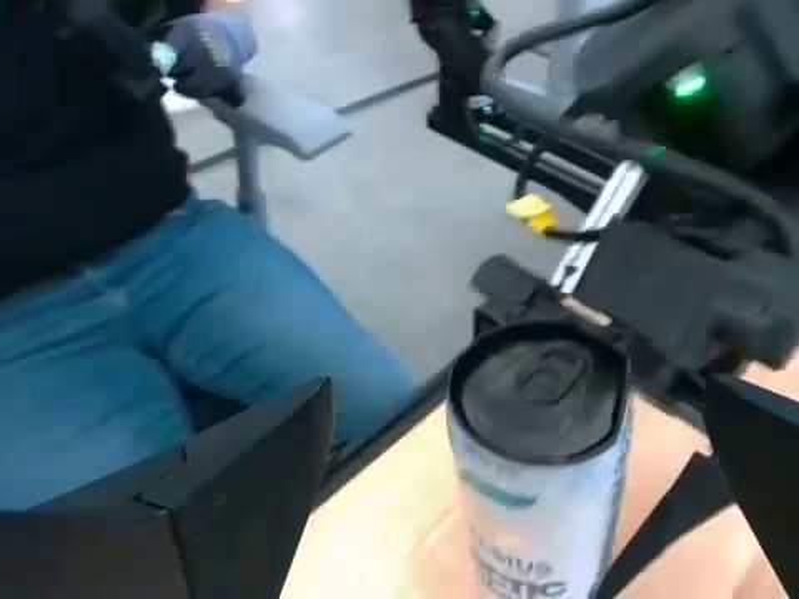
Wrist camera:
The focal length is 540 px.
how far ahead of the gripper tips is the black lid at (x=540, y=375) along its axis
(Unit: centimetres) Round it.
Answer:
Approx. 4 centimetres
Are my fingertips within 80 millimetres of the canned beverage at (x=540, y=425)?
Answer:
Yes
